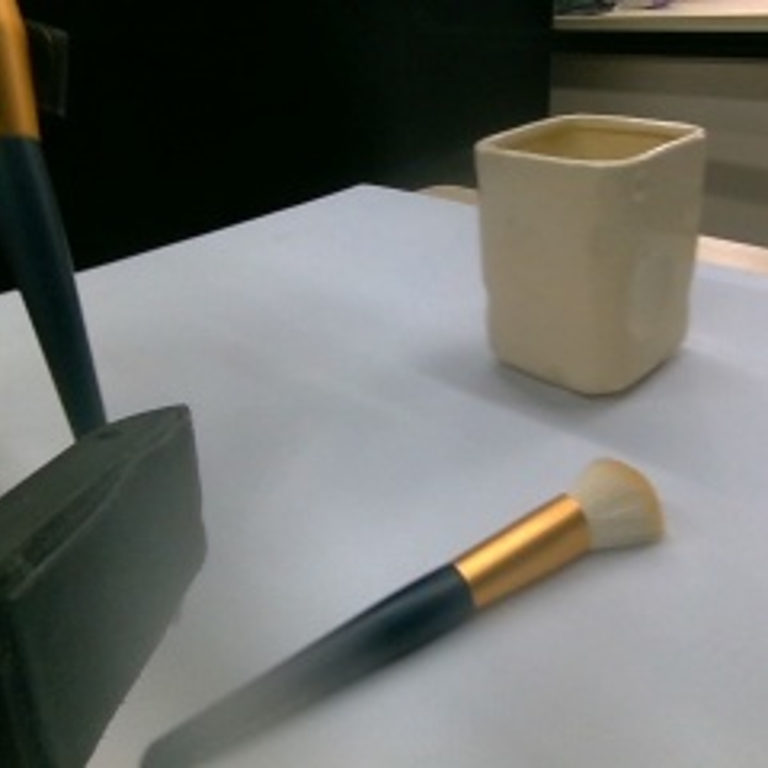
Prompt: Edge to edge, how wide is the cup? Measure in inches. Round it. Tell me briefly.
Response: Somewhere near 4 in.

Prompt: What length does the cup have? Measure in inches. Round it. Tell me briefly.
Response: About 5 in.

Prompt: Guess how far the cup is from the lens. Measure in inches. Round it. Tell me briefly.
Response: Roughly 11 in.

